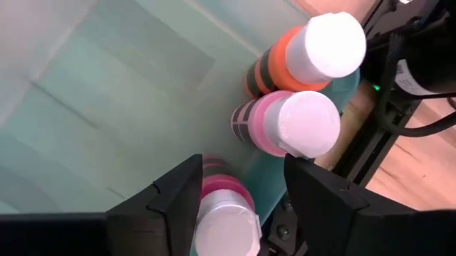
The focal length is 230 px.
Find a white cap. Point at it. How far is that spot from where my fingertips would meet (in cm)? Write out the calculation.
Where the fingertips would meet: pixel (249, 165), depth ~ 10.9 cm
White cap: pixel (325, 52), depth ~ 9.1 cm
Ahead = object depth - fingertip depth = 9.1 - 10.9 = -1.8 cm
Right of the fingertips ~ 2.8 cm
Down from the fingertips ~ -4.7 cm
Distance = sqrt(ahead**2 + right**2 + down**2) = sqrt((-1.8)**2 + 2.8**2 + (-4.7)**2) = 5.8 cm
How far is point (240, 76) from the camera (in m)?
0.189
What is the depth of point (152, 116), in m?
0.181
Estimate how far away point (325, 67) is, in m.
0.091
